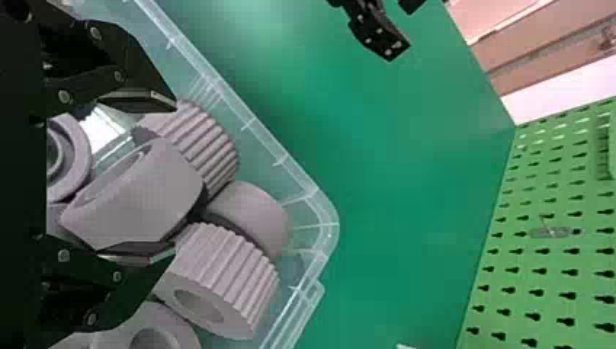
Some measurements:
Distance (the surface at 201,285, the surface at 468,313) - 64 cm
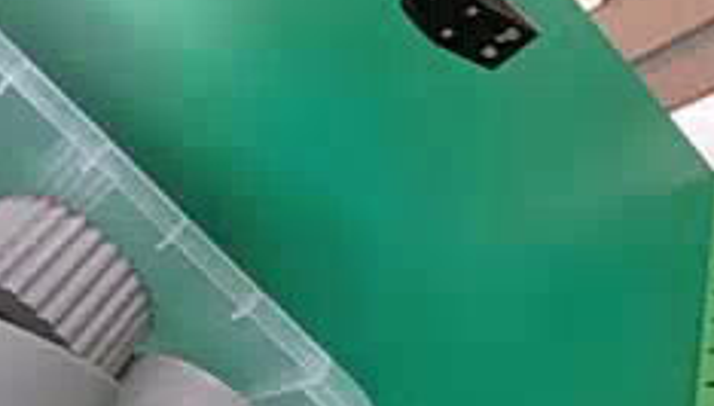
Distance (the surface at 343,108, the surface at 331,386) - 33 cm
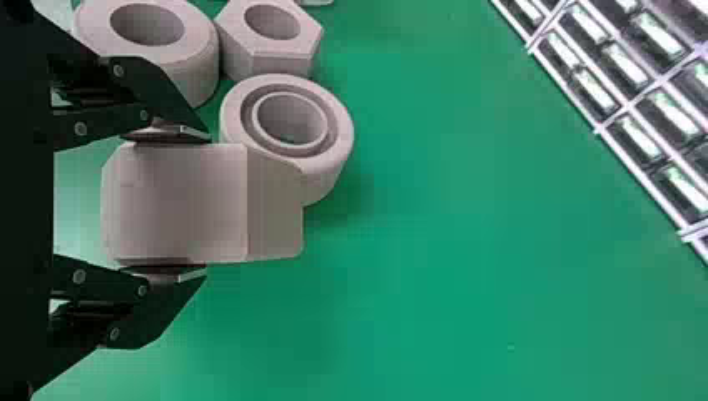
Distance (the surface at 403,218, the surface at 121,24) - 27 cm
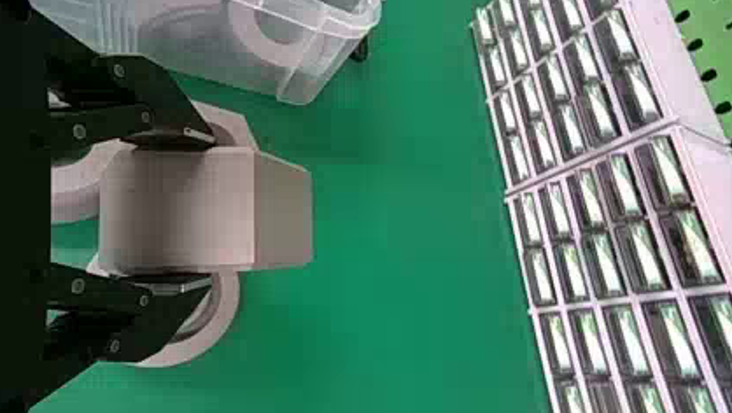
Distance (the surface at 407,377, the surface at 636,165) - 34 cm
